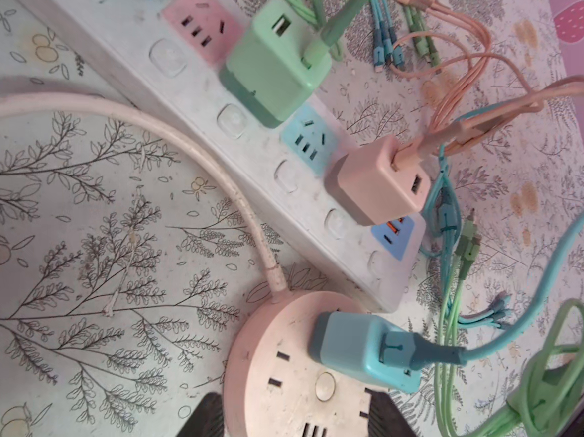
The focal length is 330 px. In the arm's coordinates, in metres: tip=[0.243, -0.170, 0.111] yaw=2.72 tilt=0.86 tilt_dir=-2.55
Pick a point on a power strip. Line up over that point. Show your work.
Power strip: at (118, 27)
Spot straight below the gripper: (192, 362)
Gap right in the picture ≈ -0.054 m
Gap up in the picture ≈ 0.147 m
Picture right, in the arm's axes = (cos(yaw), sin(yaw)) = (cos(2.72), sin(2.72)) = (-0.912, 0.409)
Picture up, in the arm's axes = (-sin(yaw), cos(yaw)) = (-0.409, -0.912)
Move = gap right · picture right + gap up · picture up = -0.054 · (-0.912, 0.409) + 0.147 · (-0.409, -0.912) = (-0.011, -0.156) m
Goal = tip + move = (0.243, -0.170) + (-0.011, -0.156) = (0.232, -0.326) m
Distance to move = √((-0.011)² + (-0.156)²) = 0.156 m
Lined up already (within 0.02 m)? 0.156 ≥ 0.02, so no
